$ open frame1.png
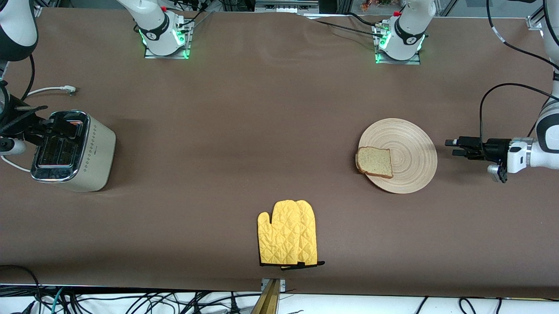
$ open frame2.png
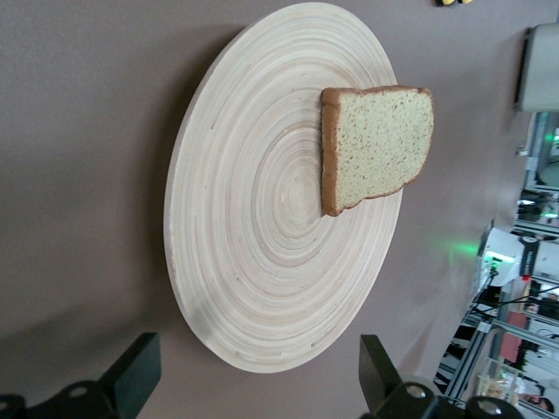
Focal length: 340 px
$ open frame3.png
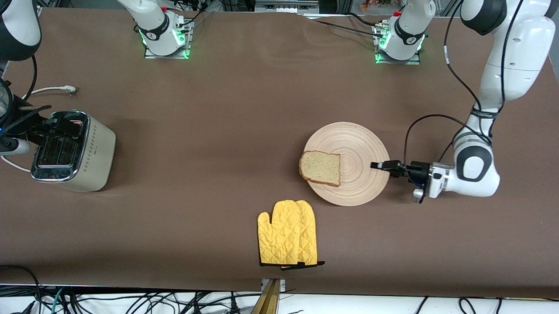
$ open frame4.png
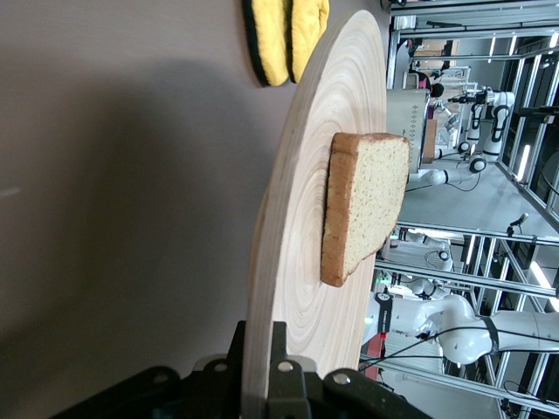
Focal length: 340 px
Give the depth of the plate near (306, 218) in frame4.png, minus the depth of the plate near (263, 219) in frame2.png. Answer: -0.065 metres.
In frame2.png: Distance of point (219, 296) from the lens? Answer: Approximately 0.231 metres.
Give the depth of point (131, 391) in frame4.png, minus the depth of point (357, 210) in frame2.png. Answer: -0.269 metres.
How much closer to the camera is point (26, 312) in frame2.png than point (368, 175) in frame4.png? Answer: 0.071 metres.
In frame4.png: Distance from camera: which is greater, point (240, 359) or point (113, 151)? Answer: Point (113, 151).
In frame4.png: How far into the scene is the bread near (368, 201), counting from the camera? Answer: Approximately 0.245 metres.
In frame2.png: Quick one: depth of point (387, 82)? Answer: Approximately 0.327 metres.
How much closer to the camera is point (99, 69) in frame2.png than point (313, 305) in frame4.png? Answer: 0.069 metres.
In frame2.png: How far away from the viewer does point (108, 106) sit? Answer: Approximately 0.175 metres.
